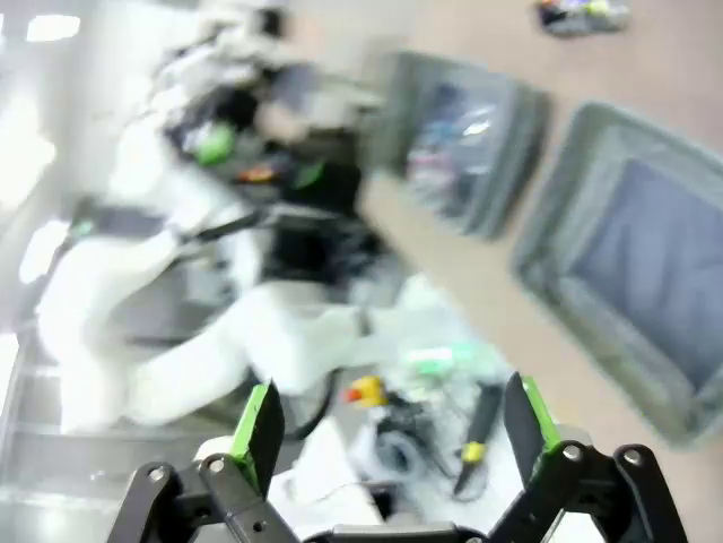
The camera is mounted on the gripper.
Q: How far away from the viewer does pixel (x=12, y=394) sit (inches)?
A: 88.8 in
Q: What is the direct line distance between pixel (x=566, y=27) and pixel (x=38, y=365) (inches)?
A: 148.6 in
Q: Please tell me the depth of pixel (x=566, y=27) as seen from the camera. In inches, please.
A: 15.8 in
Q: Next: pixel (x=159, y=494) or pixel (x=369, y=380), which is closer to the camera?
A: pixel (x=159, y=494)
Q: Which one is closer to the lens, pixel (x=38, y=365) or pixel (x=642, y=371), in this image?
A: pixel (x=642, y=371)
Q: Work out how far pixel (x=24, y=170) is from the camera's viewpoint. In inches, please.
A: 103.6 in
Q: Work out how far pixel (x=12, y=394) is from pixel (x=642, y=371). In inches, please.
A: 140.5 in
